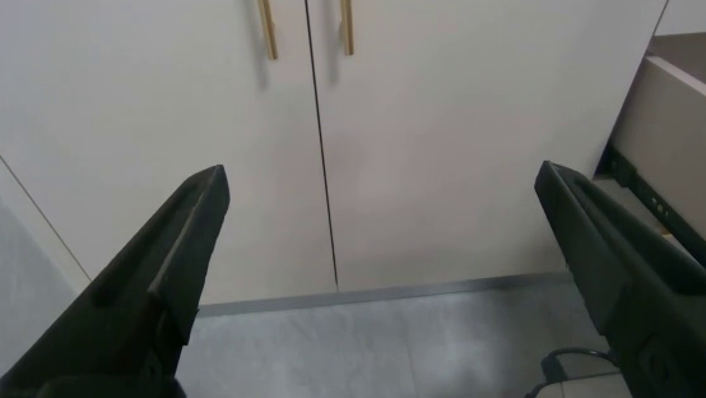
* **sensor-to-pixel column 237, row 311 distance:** 83.3 cm.
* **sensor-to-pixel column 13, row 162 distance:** 50.6 cm.
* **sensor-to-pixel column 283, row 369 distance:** 75.2 cm.
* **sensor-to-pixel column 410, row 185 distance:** 60.4 cm.
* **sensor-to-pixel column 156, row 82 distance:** 46.4 cm.
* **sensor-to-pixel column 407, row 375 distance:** 73.7 cm.
